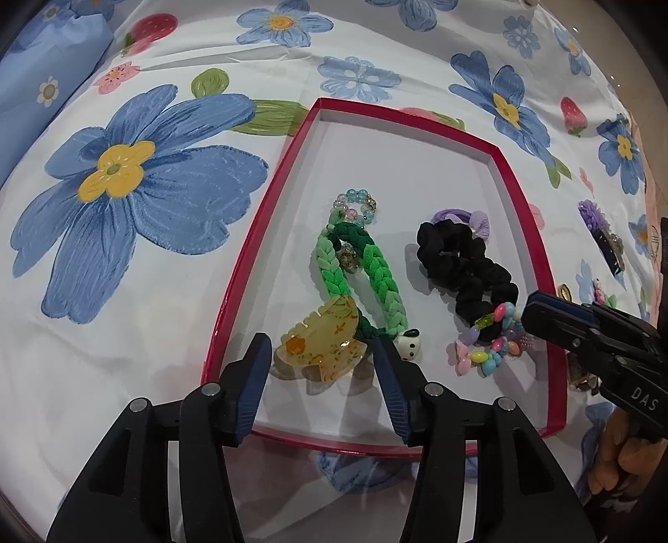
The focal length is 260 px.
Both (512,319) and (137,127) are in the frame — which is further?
(137,127)

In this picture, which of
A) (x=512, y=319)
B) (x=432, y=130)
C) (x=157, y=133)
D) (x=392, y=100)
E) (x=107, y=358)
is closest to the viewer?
(x=107, y=358)

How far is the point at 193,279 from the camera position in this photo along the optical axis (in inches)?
5.32

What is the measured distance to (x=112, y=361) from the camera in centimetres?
10.2

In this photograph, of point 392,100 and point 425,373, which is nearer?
point 425,373

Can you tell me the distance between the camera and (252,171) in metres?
0.180

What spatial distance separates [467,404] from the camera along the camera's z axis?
0.069m

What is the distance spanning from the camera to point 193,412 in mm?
63

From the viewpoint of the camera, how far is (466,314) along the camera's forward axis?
140mm

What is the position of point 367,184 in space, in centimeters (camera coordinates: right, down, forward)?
(3.6, -7.2, 19.6)

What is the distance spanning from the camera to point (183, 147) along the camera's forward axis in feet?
0.588

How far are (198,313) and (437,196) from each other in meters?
0.203

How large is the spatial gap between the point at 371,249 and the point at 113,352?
0.159 m

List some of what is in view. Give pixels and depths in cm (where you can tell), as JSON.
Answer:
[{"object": "purple bow tie", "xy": [467, 219]}, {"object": "clear bead bracelet", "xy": [355, 204]}, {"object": "colourful bead bracelet", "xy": [494, 346]}, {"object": "shallow red-rimmed tray", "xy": [267, 196], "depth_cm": 14.8}, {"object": "black scrunchie", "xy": [459, 263], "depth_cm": 14.6}, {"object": "green braided band", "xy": [380, 273]}]

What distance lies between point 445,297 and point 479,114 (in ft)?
1.093

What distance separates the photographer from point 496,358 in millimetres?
128

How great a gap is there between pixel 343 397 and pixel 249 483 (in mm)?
67

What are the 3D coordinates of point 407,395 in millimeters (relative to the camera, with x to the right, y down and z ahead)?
(28, 40, 75)
